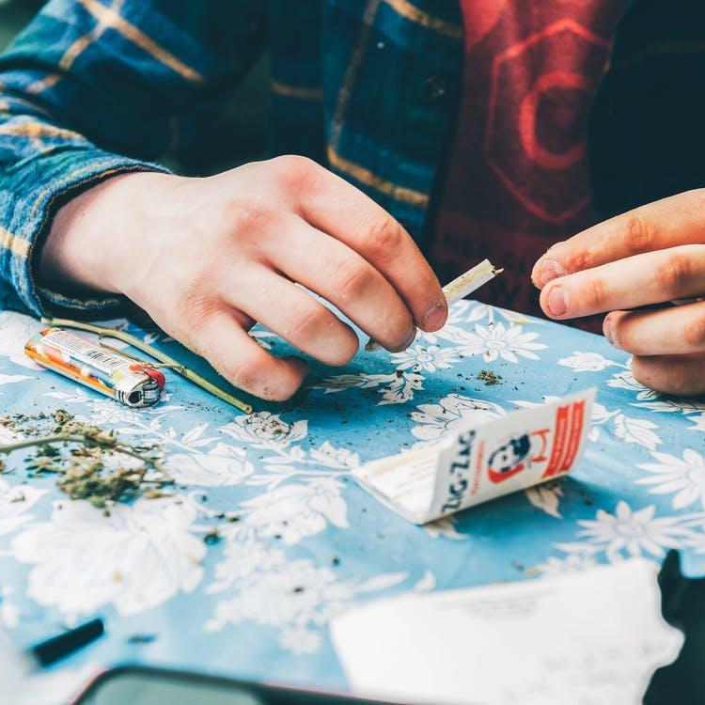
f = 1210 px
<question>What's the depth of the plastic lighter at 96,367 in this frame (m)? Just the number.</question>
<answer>0.528</answer>
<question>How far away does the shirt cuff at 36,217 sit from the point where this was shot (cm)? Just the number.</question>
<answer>60.1</answer>
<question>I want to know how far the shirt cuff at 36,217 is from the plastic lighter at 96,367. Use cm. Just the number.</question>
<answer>11.3</answer>
